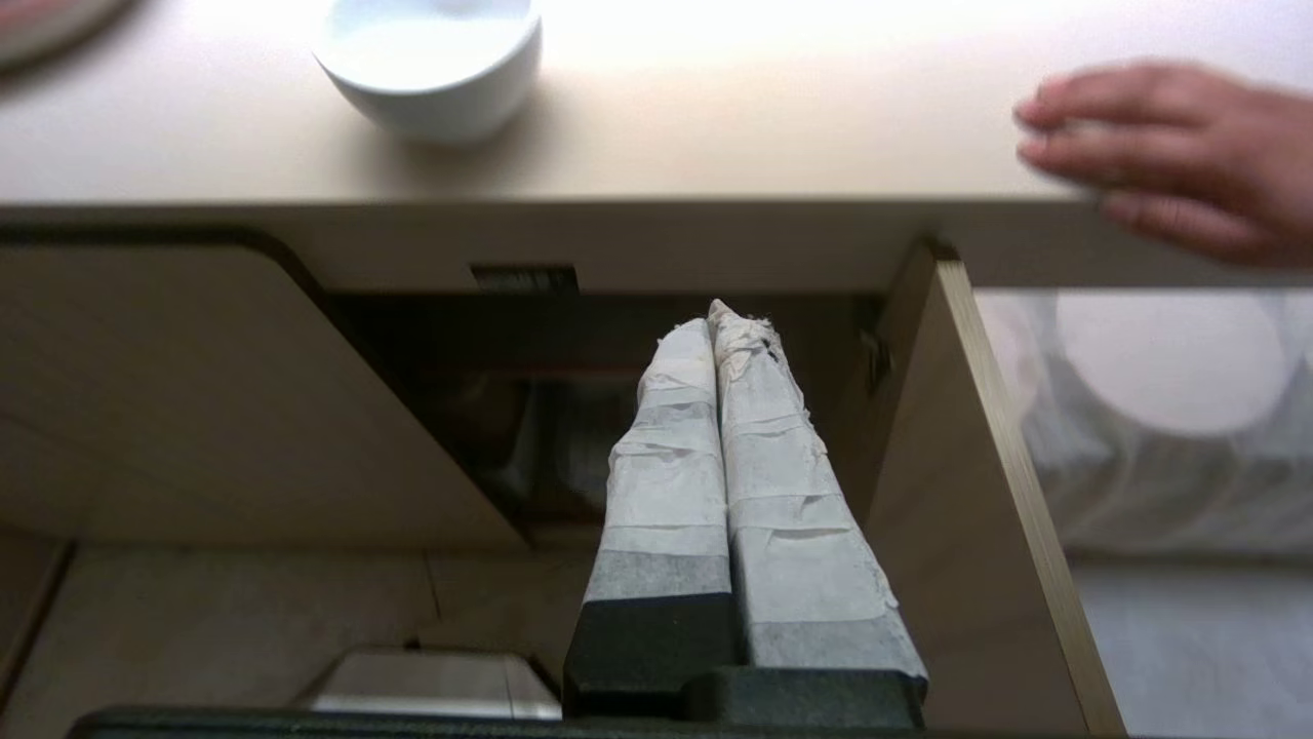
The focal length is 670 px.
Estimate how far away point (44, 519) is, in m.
1.028
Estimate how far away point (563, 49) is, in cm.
40.3
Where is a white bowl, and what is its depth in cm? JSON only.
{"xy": [431, 60], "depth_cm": 36.6}
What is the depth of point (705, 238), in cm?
37.3
